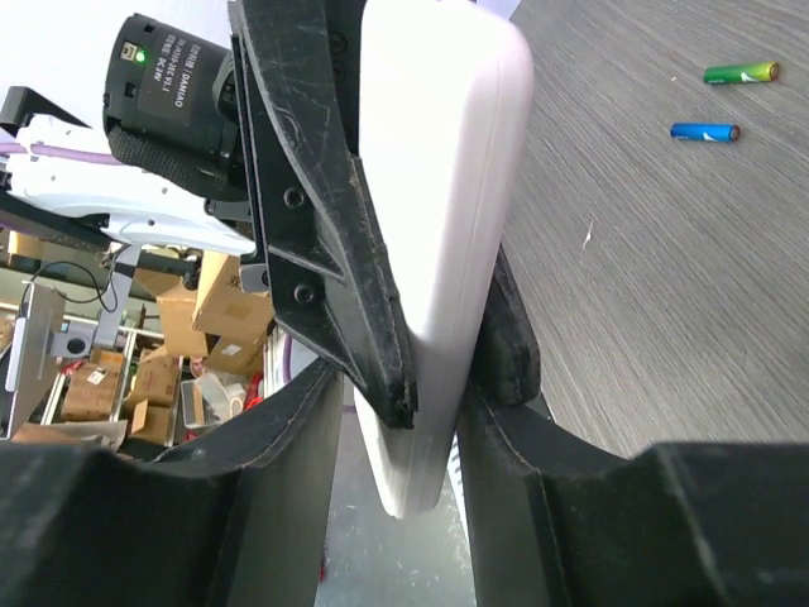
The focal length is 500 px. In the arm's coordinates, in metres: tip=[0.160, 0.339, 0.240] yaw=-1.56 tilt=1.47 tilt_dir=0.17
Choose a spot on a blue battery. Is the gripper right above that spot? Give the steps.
Blue battery: pixel (695, 132)
Where the gripper would land: (397, 362)
Gap right in the picture ~ 0.038 m
Gap up in the picture ~ 0.199 m
Picture right, in the arm's axes = (cos(yaw), sin(yaw)) = (cos(-1.56), sin(-1.56)) = (0.011, -1.000)
Picture up, in the arm's axes = (-sin(yaw), cos(yaw)) = (1.000, 0.011)
Move = gap right * picture right + gap up * picture up = 0.038 * (0.011, -1.000) + 0.199 * (1.000, 0.011) = (0.199, -0.036) m
Target = tip + move = (0.160, 0.339) + (0.199, -0.036) = (0.359, 0.303) m
Distance to move = sqrt(0.199**2 + (-0.036)**2) = 0.202 m
Lined up (within 0.02 m)? 0.202 >= 0.02, so no
